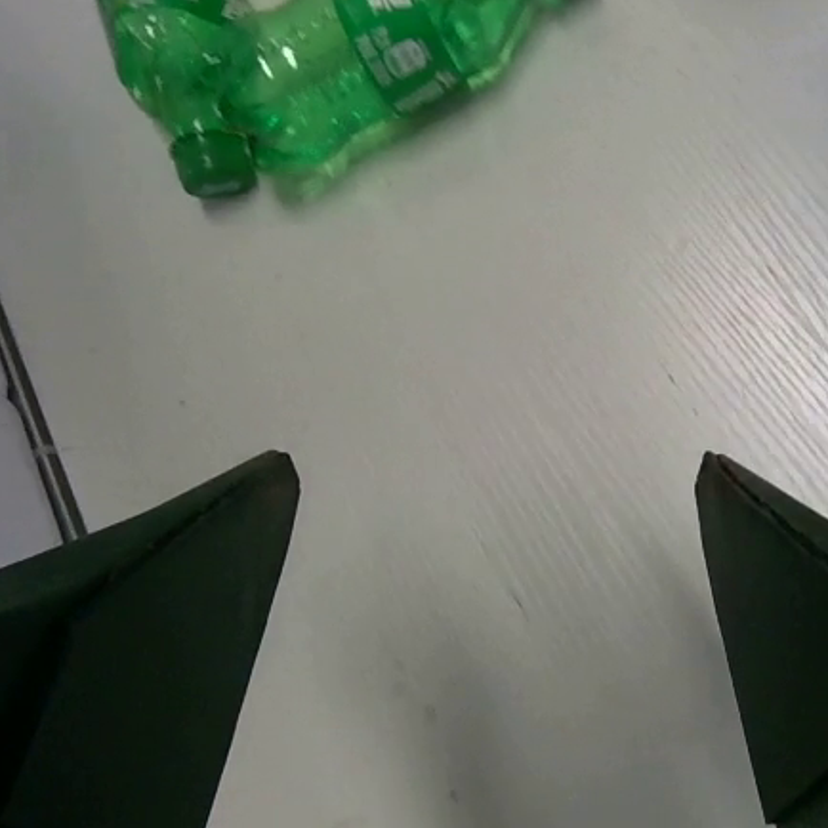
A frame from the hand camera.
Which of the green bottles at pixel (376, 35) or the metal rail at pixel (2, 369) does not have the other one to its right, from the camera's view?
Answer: the green bottles
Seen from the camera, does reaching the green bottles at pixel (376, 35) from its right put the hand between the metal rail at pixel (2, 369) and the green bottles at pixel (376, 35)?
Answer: no
